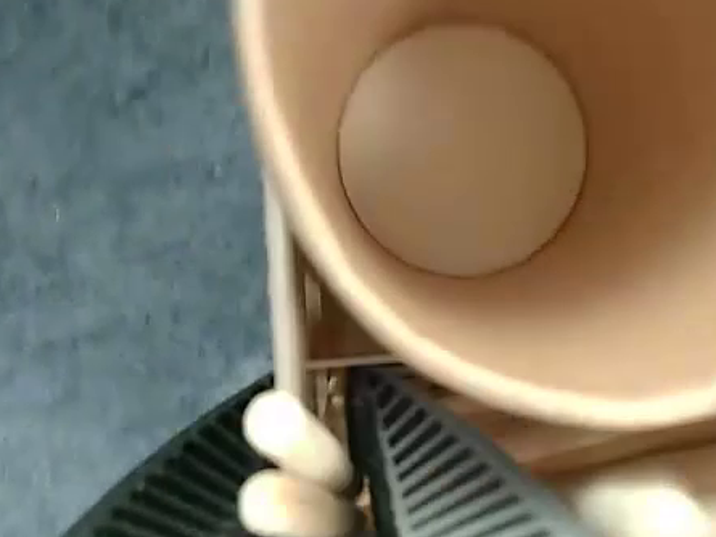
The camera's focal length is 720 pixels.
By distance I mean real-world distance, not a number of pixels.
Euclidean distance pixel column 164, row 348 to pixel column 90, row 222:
1.7 in
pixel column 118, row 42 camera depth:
8.5 in
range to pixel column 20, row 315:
8.6 in
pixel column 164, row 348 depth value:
8.7 in
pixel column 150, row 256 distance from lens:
8.6 in
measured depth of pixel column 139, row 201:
8.6 in
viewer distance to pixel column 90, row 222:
8.6 in
